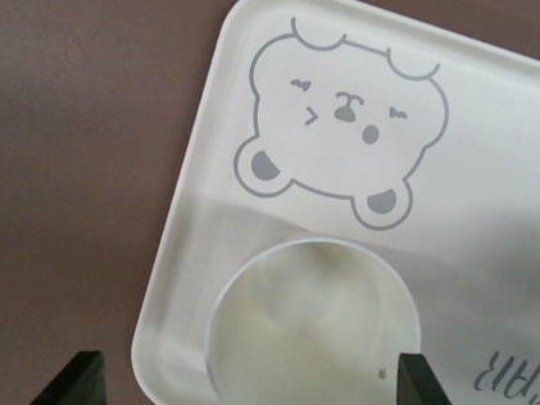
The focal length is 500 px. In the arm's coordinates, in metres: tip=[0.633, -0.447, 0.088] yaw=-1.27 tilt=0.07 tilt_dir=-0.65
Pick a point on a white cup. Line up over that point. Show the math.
White cup: at (313, 321)
Spot straight below the gripper: (252, 306)
Offset right in the picture ≈ 0.032 m
Offset up in the picture ≈ -0.010 m
Picture right, in the arm's axes = (cos(yaw), sin(yaw)) = (cos(-1.27), sin(-1.27)) = (0.296, -0.955)
Picture up, in the arm's axes = (-sin(yaw), cos(yaw)) = (0.955, 0.296)
Move = offset right × picture right + offset up × picture up = 0.032 × (0.296, -0.955) + (-0.010) × (0.955, 0.296) = (0.000, -0.034) m
Target = tip + move = (0.633, -0.447) + (0.000, -0.034) = (0.633, -0.481) m
Distance to move = √(0.000² + (-0.034)²) = 0.034 m
Lined up before the move (within 0.02 m)? 0.034 ≥ 0.02, so no
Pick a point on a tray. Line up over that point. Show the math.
Tray: at (516, 181)
Spot straight below the gripper: (252, 306)
Offset right in the picture ≈ 0.139 m
Offset up in the picture ≈ 0.062 m
Picture right, in the arm's axes = (cos(yaw), sin(yaw)) = (cos(-1.27), sin(-1.27)) = (0.296, -0.955)
Picture up, in the arm's axes = (-sin(yaw), cos(yaw)) = (0.955, 0.296)
Move = offset right × picture right + offset up × picture up = 0.139 × (0.296, -0.955) + 0.062 × (0.955, 0.296) = (0.100, -0.114) m
Target = tip + move = (0.633, -0.447) + (0.100, -0.114) = (0.733, -0.561) m
Distance to move = √(0.100² + (-0.114)²) = 0.152 m
Lined up before the move (within 0.02 m)? 0.152 ≥ 0.02, so no
